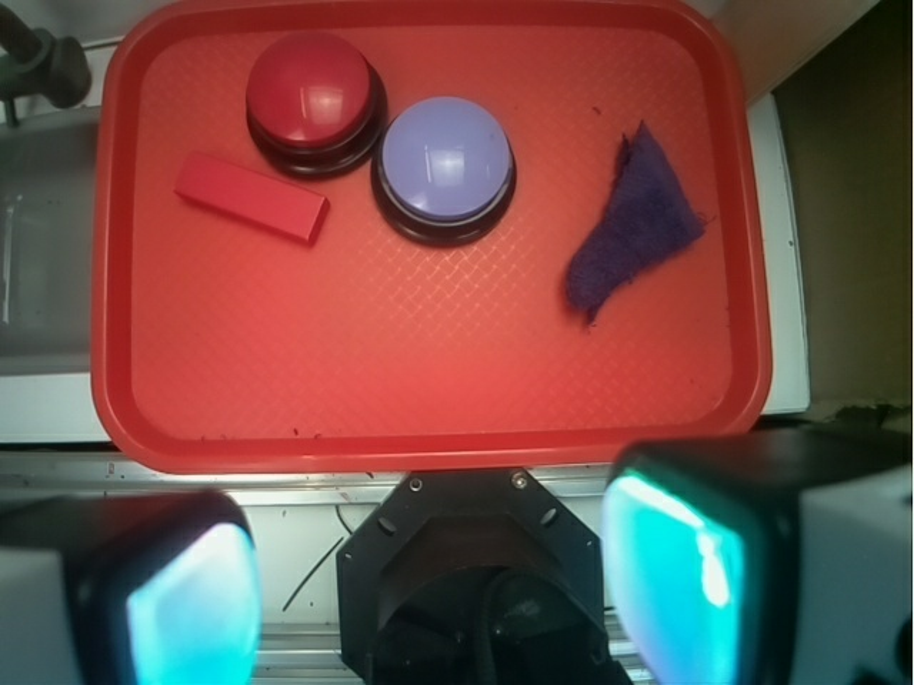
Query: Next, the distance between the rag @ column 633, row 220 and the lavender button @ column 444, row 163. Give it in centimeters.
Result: 11.9 cm
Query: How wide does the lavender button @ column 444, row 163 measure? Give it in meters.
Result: 0.077 m
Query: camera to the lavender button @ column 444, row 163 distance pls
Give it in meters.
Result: 0.262 m
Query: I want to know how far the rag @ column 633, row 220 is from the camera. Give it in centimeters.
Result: 28.1 cm
